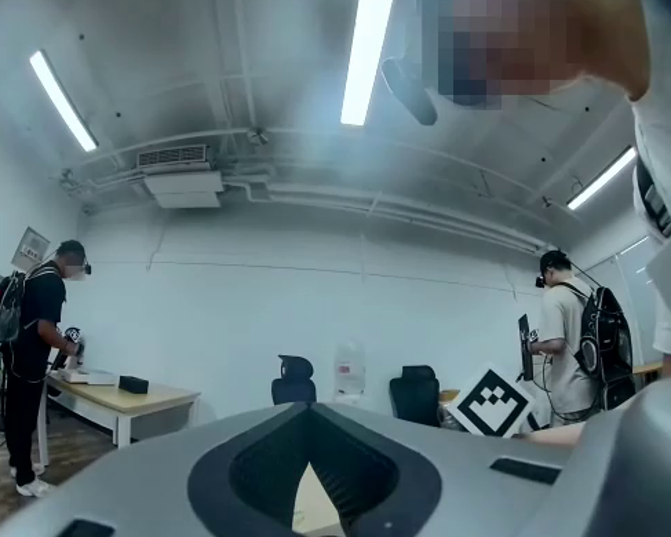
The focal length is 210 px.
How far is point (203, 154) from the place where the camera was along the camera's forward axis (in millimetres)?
1716

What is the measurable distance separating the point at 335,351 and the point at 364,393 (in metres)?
0.501

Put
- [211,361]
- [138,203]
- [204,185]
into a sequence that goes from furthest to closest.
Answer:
[138,203], [204,185], [211,361]

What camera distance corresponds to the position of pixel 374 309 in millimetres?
2210

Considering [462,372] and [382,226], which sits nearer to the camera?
[462,372]

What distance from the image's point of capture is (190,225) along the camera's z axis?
7.686 ft

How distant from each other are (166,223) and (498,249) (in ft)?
16.750

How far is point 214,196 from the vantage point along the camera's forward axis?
212.6 cm

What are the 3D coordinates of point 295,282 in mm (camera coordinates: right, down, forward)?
(-432, 153, 2205)

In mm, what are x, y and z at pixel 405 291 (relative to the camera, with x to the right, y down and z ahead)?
(827, 255, 2383)

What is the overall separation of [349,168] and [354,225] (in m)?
0.704

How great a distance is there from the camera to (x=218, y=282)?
2.060m

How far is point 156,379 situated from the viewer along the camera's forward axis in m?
1.443

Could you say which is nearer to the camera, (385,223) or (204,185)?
(204,185)

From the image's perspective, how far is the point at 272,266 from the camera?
7.400ft

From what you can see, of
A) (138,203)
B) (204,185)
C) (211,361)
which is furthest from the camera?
(138,203)

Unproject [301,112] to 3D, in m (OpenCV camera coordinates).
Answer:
(-0.339, -1.750, 2.047)

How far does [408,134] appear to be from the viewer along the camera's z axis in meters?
2.424

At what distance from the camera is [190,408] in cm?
134.8

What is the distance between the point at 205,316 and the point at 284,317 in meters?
0.844

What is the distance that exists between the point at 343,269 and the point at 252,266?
1034 mm

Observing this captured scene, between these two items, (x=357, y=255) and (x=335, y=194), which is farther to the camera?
(x=357, y=255)

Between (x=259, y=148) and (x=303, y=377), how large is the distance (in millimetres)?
2530
